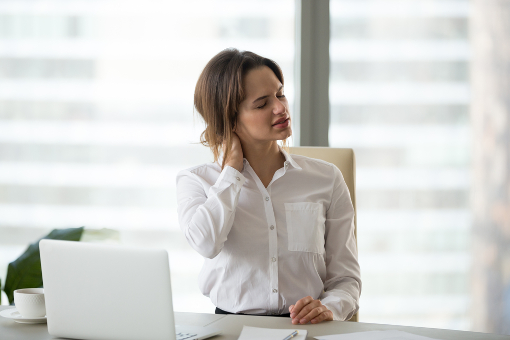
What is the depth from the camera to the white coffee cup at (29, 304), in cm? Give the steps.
Edge pixels: (14, 303), (45, 303)
True size across the view ≈ 8.0 cm
Size in pixels = 45 - 14 = 31 px
Focal length ≈ 1100 px
Distance = focal length * true size / size in pixels = 1100 * 8.0 / 31 = 283.9 cm
